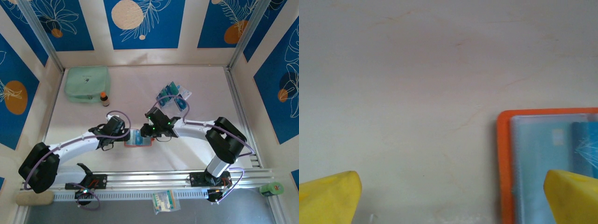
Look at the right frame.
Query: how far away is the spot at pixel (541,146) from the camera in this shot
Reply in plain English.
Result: Depth: 12.4 cm.
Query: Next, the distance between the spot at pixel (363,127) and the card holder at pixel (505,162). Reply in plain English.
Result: I'd say 9.9 cm.
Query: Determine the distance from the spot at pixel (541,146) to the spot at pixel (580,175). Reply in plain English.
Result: I get 4.1 cm.
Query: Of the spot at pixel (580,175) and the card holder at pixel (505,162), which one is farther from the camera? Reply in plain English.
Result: The card holder at pixel (505,162) is farther.
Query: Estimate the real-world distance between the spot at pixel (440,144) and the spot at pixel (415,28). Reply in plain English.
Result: Close to 8.3 cm.
